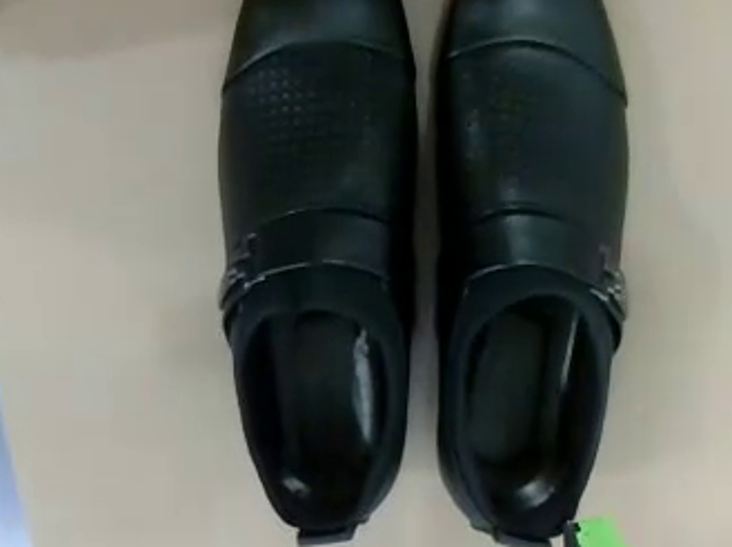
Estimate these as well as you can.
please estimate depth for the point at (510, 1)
~12.9 inches
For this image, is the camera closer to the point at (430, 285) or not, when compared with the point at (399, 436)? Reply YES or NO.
NO
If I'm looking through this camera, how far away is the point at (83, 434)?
~16.4 inches
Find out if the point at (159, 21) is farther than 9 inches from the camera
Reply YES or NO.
YES
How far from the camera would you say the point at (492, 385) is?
~12.8 inches
